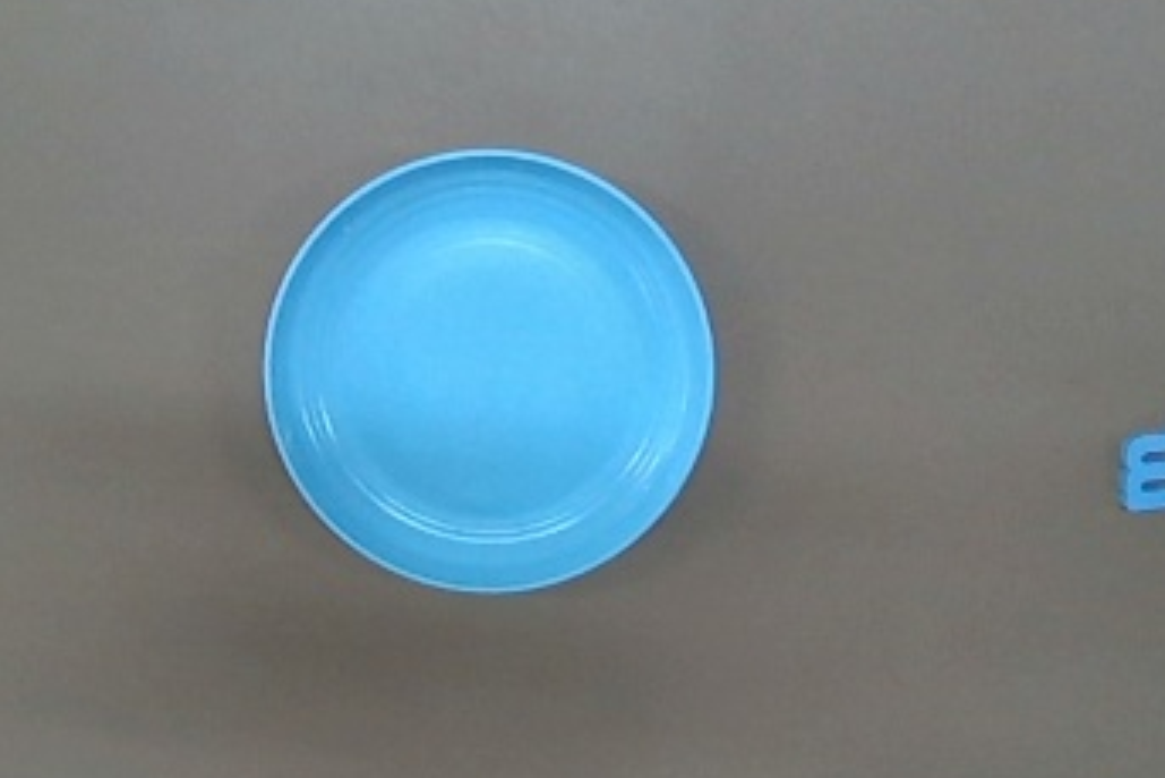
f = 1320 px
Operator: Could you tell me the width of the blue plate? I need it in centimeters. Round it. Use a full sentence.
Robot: The blue plate measures 20 cm across.
